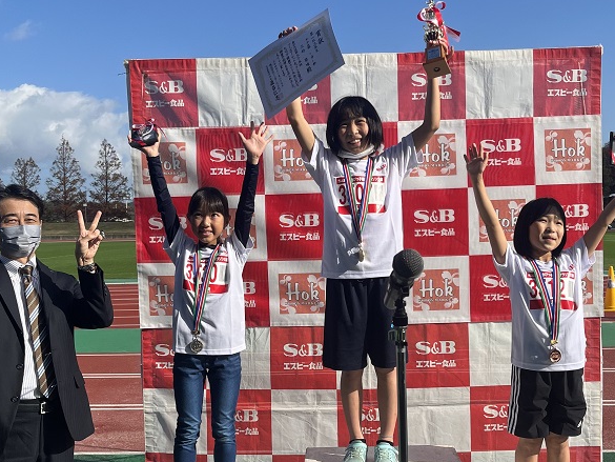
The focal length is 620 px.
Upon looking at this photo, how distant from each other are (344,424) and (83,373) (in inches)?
162

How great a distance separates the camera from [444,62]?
2742 mm

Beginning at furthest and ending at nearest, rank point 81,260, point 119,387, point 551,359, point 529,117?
point 119,387
point 529,117
point 551,359
point 81,260

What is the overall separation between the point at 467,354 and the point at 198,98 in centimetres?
241

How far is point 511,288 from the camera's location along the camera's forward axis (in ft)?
10.3

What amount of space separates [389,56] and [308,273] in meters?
1.48

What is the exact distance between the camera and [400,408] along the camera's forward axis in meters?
2.14

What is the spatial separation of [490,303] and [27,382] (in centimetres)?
280

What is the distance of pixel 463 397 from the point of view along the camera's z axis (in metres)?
4.06

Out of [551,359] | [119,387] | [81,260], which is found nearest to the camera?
[81,260]

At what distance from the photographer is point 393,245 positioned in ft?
10.1

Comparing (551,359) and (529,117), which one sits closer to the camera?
(551,359)

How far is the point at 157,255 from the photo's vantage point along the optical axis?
403 centimetres

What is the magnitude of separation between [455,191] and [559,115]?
804 mm

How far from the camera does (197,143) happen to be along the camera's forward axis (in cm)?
403

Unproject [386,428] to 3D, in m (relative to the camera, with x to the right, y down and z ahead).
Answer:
(0.39, 0.98, 3.08)

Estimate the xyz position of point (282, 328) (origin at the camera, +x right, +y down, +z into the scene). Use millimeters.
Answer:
(-166, 642, 4073)

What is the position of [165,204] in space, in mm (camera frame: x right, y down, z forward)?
(-743, -138, 3232)

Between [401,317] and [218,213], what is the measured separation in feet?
4.50

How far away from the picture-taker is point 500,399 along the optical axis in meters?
4.05

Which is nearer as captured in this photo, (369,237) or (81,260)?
(81,260)

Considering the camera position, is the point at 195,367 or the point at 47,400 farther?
the point at 195,367

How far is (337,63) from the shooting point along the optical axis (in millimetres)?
2704
